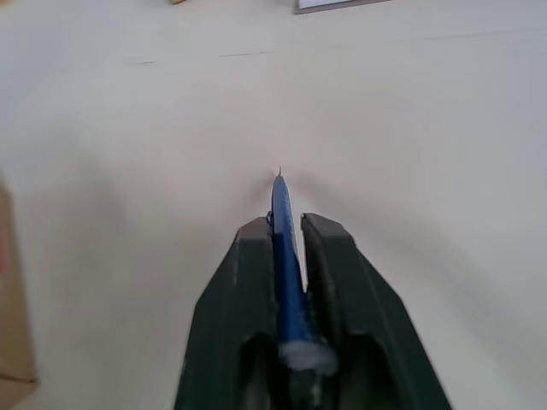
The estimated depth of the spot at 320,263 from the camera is 6.9 cm.
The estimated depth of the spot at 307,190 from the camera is 17.2 cm.
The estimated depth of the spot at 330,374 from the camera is 6.1 cm.
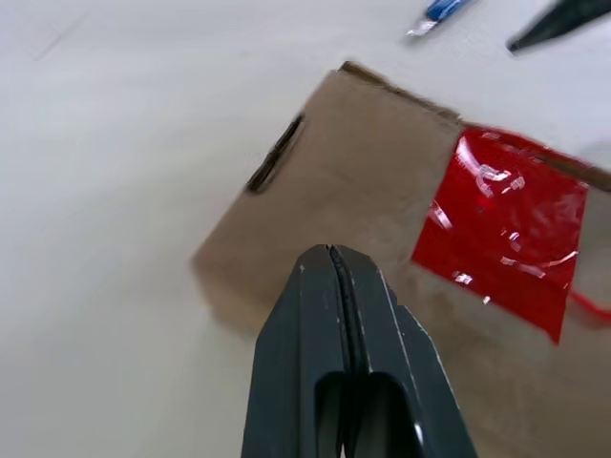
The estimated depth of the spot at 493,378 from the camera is 9.6 cm.
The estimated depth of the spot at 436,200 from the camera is 12.2 cm.
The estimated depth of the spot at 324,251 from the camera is 8.3 cm.
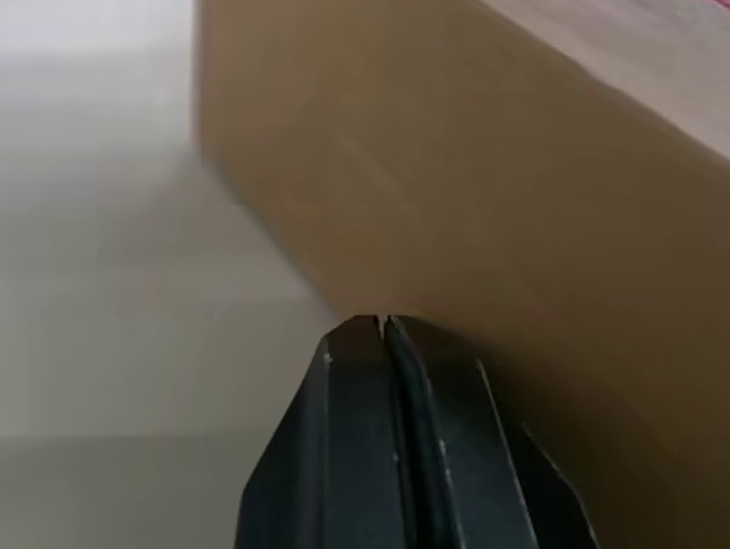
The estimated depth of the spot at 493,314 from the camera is 8.5 cm.
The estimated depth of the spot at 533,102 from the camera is 7.6 cm.
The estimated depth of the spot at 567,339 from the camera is 7.7 cm.
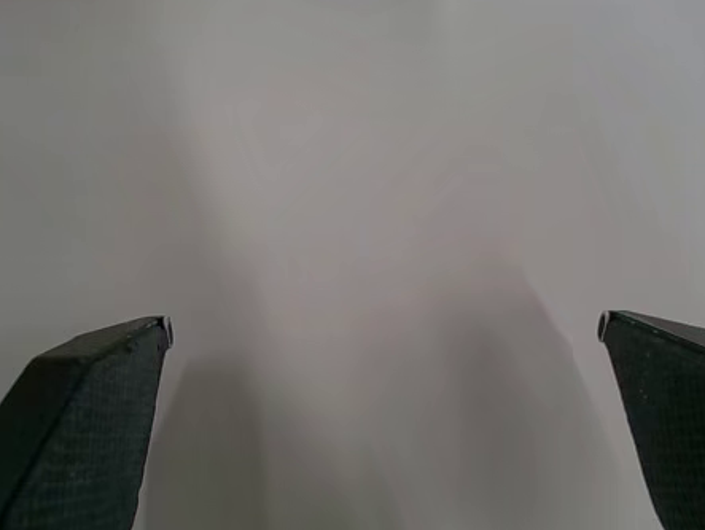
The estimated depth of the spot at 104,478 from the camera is 7.4 cm.
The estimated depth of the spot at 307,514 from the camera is 10.2 cm.
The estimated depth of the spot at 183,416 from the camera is 10.9 cm.
